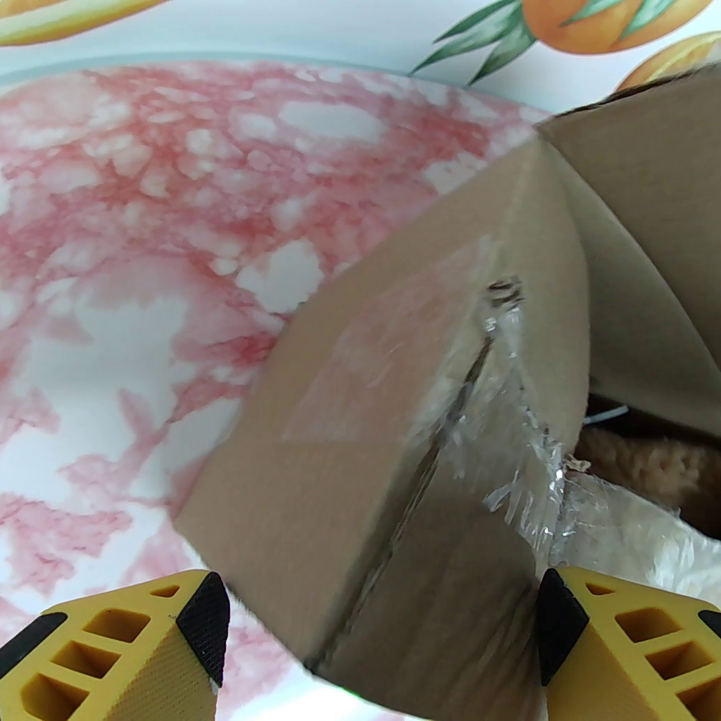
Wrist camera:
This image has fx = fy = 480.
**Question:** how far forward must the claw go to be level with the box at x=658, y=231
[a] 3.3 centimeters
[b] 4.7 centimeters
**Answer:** b

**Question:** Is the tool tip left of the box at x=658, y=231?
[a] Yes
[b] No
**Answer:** a

